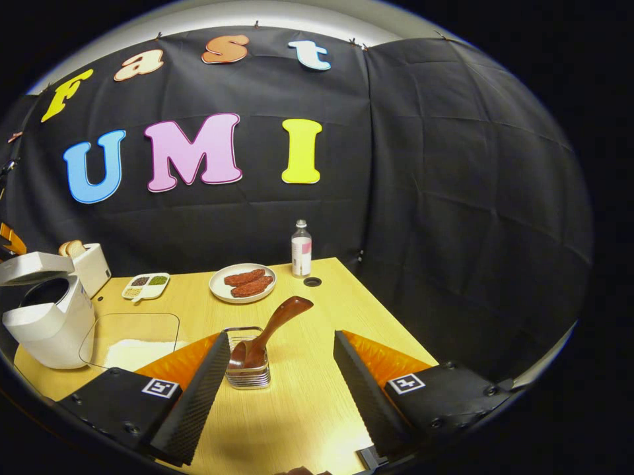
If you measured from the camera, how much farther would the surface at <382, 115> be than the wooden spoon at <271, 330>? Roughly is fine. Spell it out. Fifty-four centimetres
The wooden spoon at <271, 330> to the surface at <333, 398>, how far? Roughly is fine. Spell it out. Eighteen centimetres
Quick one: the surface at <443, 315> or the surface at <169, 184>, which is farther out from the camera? The surface at <443, 315>
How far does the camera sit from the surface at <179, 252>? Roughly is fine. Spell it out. Sixty-nine centimetres
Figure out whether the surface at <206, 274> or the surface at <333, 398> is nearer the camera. The surface at <333, 398>
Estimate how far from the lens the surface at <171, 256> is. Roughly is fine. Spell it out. Sixty-eight centimetres
